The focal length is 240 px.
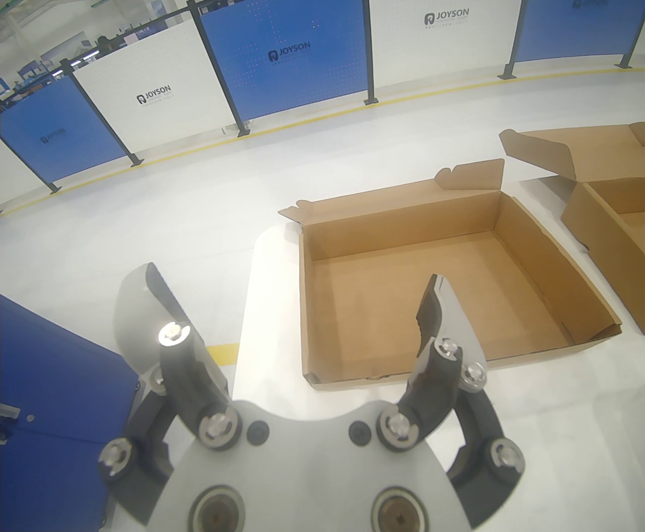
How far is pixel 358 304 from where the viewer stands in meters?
0.35

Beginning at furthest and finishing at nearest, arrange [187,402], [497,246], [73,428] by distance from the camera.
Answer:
[73,428]
[497,246]
[187,402]

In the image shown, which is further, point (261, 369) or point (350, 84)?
point (350, 84)

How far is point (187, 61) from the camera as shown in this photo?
2245mm

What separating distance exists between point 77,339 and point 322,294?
1.11m

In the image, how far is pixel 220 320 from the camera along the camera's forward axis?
1.27m

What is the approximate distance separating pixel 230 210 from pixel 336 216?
170.9cm

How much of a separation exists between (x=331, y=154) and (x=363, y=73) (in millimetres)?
1133

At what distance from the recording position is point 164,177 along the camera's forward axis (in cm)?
257.8

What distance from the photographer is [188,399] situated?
0.07 meters

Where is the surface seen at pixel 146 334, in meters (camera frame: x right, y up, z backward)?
(-0.059, -0.024, -0.083)

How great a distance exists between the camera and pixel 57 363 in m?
0.80

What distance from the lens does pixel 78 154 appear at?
2881 mm

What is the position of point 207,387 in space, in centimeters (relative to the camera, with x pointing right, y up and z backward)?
(-3.3, -3.8, -7.4)

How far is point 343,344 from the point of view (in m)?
0.32

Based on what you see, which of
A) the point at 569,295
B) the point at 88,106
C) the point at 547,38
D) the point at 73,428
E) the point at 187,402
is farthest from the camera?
the point at 88,106

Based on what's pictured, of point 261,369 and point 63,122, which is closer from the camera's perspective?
point 261,369

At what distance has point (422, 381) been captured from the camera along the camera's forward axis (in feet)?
0.25

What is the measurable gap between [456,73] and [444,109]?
688mm

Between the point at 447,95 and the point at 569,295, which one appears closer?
the point at 569,295

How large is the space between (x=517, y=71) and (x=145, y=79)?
4004 millimetres

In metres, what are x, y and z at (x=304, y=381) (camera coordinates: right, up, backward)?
(-0.010, -0.146, -0.301)

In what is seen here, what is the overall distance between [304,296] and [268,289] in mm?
129
